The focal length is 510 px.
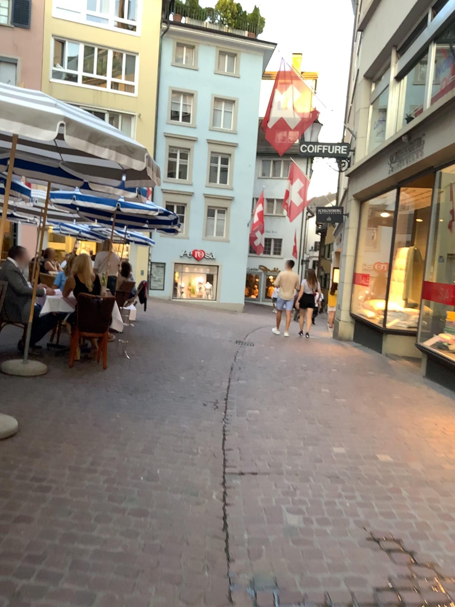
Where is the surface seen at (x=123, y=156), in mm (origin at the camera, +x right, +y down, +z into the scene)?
(-600, -815, 2943)

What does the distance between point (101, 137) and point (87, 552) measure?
6.95 ft

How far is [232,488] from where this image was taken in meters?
3.16

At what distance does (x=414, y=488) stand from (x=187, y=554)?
1653 millimetres

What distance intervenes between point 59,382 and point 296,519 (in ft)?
9.83

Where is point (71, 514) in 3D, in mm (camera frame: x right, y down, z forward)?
(-803, 1123, 2615)

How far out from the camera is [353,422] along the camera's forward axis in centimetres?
453

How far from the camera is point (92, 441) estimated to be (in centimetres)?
362

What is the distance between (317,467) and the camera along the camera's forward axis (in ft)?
11.7

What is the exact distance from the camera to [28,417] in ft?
12.9

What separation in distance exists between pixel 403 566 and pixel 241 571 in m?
0.77

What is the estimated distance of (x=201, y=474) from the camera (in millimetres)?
3330

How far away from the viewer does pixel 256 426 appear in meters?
4.35

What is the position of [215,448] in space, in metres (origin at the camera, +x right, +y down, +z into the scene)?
(-0.08, 1.14, 3.82)

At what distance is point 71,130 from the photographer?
2.75 metres

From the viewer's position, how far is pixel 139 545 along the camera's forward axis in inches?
95.3
